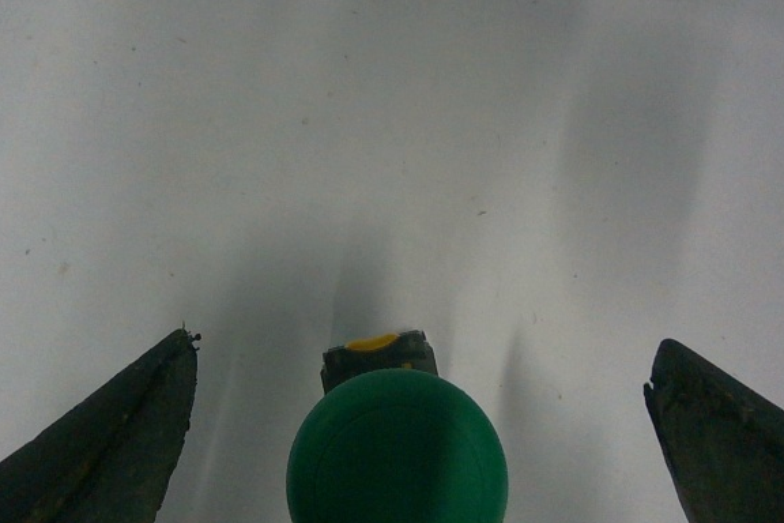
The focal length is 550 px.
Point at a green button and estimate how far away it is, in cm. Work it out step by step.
Location: (396, 462)
Edges: (290, 455), (504, 455)
Apparent size = 504 - 290 = 214 px
Real size ≈ 3.6 cm
Distance from the camera = focal length * real size / apparent size = 550 * 3.6 / 214 = 9.3 cm
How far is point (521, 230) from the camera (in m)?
0.174
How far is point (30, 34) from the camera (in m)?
0.176
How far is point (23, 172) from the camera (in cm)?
17.1
